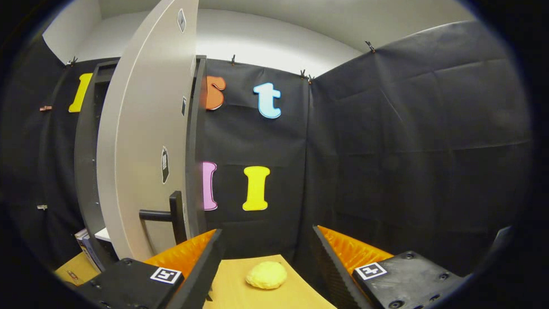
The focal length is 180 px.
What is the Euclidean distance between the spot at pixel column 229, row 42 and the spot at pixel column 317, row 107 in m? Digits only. 0.92
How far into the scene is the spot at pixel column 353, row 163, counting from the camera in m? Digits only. 0.88
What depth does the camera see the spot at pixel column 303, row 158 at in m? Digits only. 1.27
